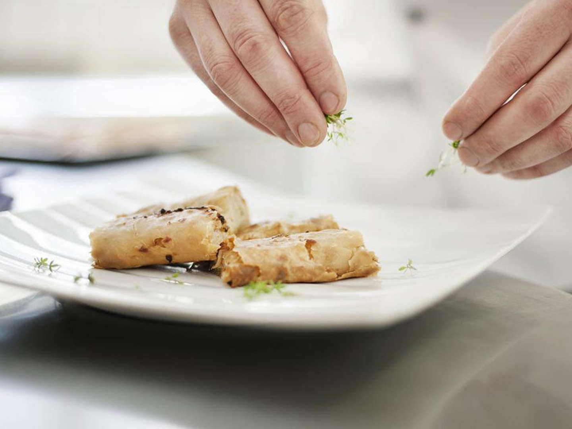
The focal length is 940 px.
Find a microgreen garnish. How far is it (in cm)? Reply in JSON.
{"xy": [265, 288], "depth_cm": 40.5}
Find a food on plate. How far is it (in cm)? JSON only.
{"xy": [296, 258], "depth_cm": 43.6}
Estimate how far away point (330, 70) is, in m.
0.44
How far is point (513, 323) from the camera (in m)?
0.42
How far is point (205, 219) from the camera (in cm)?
45.7
